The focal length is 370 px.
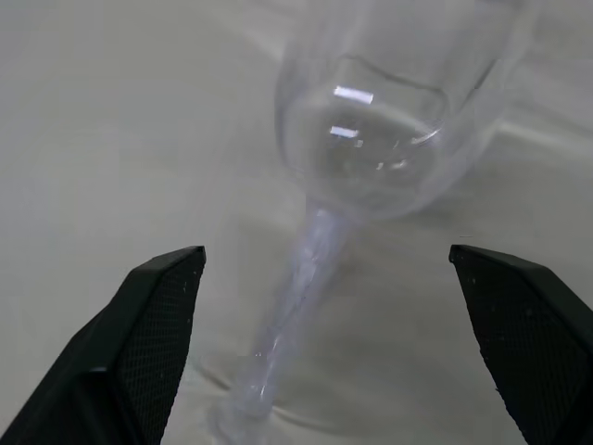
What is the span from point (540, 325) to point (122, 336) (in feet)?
0.24

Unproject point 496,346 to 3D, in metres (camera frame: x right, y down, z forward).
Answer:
(0.045, 0.028, 0.080)

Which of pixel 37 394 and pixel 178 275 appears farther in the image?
pixel 178 275

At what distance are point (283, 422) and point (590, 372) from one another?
0.327ft

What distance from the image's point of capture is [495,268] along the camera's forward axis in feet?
0.27

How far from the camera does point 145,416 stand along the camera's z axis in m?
0.06

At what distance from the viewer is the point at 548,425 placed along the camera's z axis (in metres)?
0.06

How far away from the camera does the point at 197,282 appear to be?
98 mm

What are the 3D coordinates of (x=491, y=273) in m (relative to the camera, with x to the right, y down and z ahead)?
(0.046, 0.012, 0.083)

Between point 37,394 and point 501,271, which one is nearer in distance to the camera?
point 37,394

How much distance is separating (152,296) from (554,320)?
7.2 centimetres

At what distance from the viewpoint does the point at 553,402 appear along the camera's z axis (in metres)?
0.06

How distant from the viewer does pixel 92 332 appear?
0.197 feet

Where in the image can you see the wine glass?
[371, 139]

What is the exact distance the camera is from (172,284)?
0.08 metres

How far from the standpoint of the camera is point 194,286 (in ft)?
0.31
